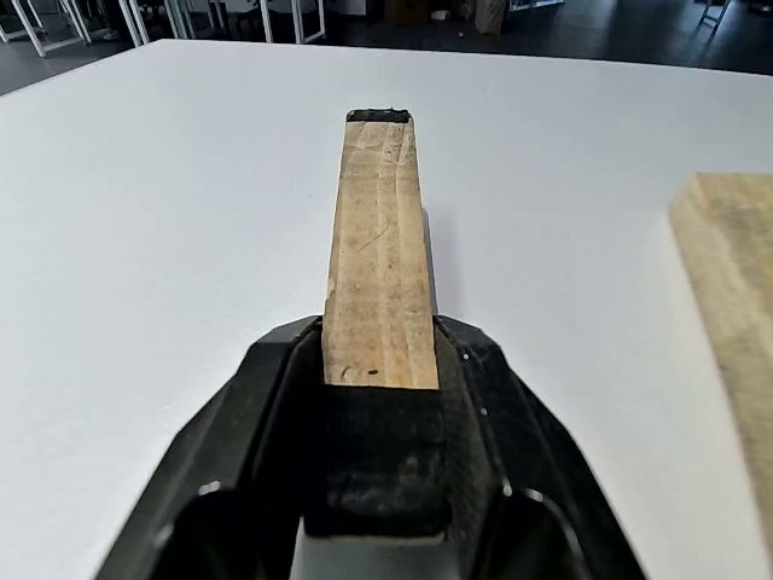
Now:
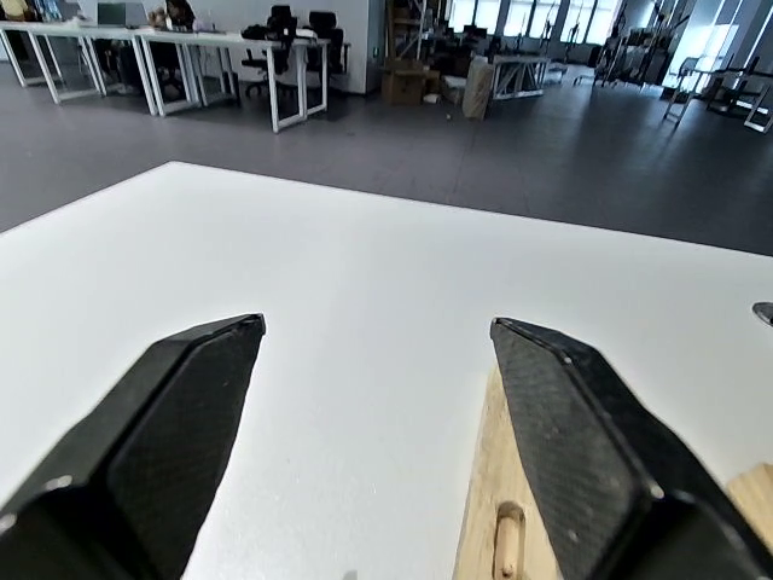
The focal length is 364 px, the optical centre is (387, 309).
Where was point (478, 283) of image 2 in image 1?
[606, 112]
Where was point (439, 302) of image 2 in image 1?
[562, 131]
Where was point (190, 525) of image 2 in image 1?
on the gripper
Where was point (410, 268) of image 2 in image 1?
[505, 103]
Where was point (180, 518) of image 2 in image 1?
on the gripper
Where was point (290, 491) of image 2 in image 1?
hidden
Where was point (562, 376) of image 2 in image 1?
on the gripper
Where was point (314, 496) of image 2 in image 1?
hidden
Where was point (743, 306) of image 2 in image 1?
out of view
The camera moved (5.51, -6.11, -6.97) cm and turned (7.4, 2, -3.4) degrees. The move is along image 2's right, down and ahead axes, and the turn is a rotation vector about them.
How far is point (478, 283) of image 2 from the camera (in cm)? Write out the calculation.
In image 1: (606, 112)
Lens distortion: small
Corrected for the turn = (606, 112) rotated by (-7.4, -2, 3.4) degrees = (587, 184)
Parallax in x = 587 - 478 = 109 px
Pixels from centre = 587 - 387 = 200 px
Depth = (focal length · move right - pixels from centre · move ahead) / parallax = (364 · 5.51 - 200 · (-6.97)) / 109 = (2005.64 - (-1394)) / 109 = 3399.64 / 109 = 31.2 cm
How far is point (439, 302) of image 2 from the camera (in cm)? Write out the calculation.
In image 1: (562, 131)
Lens distortion: small
Corrected for the turn = (562, 131) rotated by (-7.4, -2, 3.4) degrees = (547, 198)
Parallax in x = 547 - 439 = 108 px
Pixels from centre = 547 - 387 = 160 px
Depth = (focal length · move right - pixels from centre · move ahead) / parallax = (364 · 5.51 - 160 · (-6.97)) / 108 = (2005.64 - (-1115.2)) / 108 = 3120.84 / 108 = 28.9 cm
